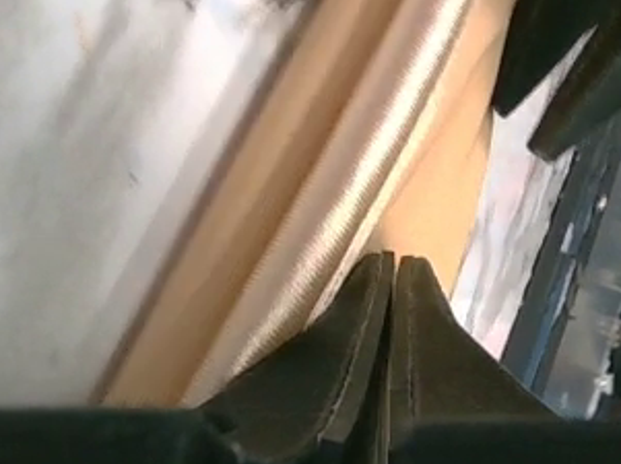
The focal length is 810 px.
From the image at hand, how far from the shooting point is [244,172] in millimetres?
108

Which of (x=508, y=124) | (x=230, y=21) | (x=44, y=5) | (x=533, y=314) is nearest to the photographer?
(x=44, y=5)

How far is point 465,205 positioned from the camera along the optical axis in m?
0.178

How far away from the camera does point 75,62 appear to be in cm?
8.1

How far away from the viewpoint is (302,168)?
0.360 ft

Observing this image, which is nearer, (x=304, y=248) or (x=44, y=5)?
(x=44, y=5)

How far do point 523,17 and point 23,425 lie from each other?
0.500ft

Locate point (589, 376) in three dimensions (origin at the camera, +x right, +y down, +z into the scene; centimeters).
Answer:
(24.8, 12.9, 70.3)

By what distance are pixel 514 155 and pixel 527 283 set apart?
0.112m

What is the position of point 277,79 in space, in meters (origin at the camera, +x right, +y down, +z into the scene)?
(-0.004, -0.021, 0.113)

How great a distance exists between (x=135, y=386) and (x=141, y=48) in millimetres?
41

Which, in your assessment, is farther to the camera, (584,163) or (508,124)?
(584,163)

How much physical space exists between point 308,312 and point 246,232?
1.4 cm

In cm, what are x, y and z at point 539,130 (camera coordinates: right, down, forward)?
(5.2, -2.3, 17.7)

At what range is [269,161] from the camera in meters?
0.108

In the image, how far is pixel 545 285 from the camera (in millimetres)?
379

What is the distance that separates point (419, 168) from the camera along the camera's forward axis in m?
0.141

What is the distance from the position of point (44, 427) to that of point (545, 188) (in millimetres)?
293

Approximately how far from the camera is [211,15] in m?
0.097

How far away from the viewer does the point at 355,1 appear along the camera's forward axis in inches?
4.52

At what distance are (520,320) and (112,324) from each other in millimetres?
277

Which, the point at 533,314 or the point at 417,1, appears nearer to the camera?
the point at 417,1

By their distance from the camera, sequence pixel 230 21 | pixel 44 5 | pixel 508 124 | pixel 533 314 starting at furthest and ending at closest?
pixel 533 314, pixel 508 124, pixel 230 21, pixel 44 5
